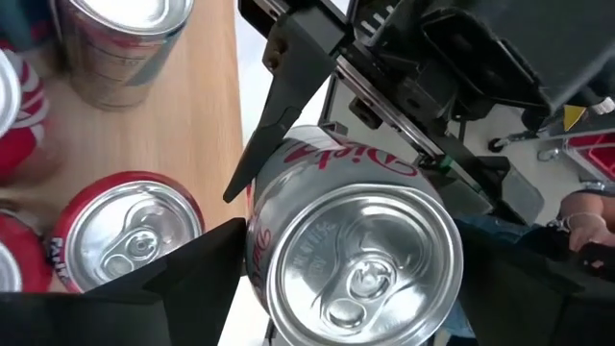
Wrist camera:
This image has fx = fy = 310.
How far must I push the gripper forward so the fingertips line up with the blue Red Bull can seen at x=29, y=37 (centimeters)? 6.8 centimeters
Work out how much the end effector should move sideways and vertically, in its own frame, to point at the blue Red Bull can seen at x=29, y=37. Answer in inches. 5.8 inches left and 2.7 inches up
